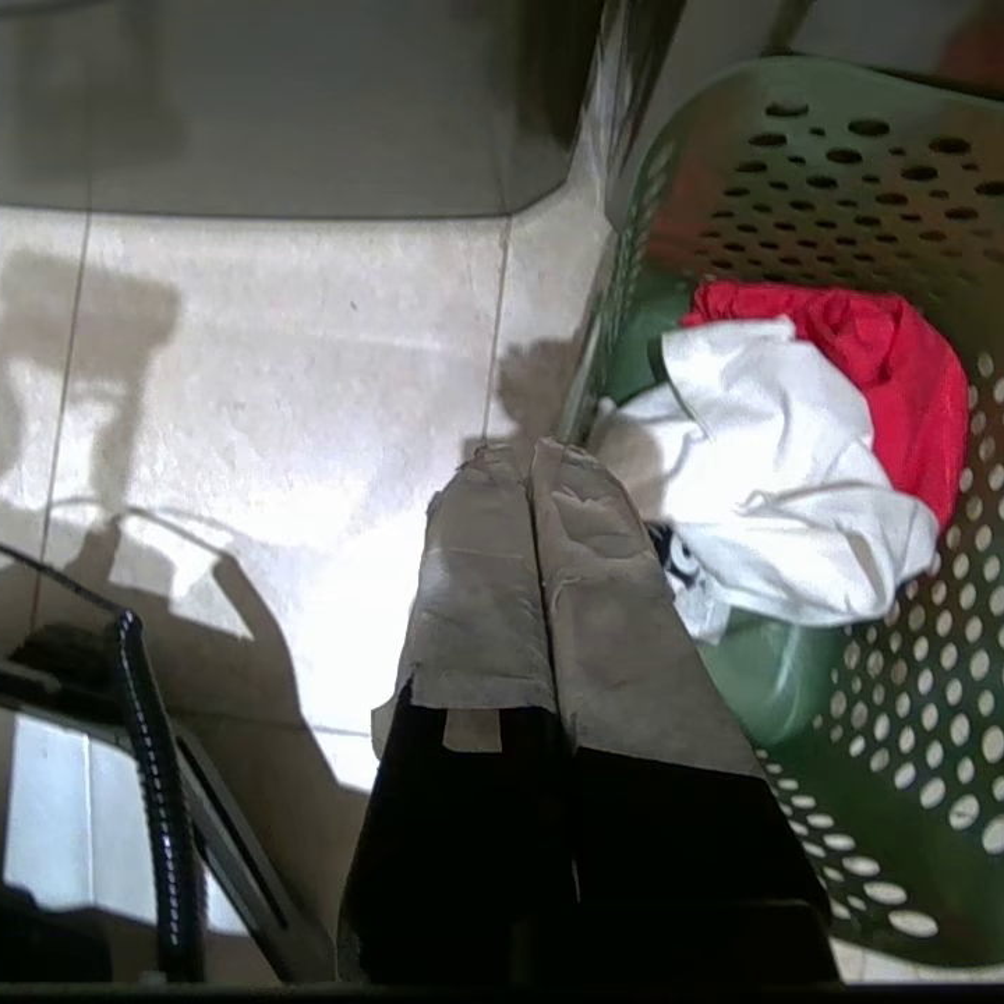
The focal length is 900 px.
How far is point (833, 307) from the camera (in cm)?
60.7
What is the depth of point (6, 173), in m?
0.67
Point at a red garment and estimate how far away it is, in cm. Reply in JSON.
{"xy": [868, 329], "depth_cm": 59.2}
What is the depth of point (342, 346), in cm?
73.3
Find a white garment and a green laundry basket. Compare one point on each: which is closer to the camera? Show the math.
White garment: pixel (736, 455), depth ~ 58.6 cm
Green laundry basket: pixel (967, 727), depth ~ 52.8 cm
Compare the depths: 52.8 < 58.6
Answer: green laundry basket
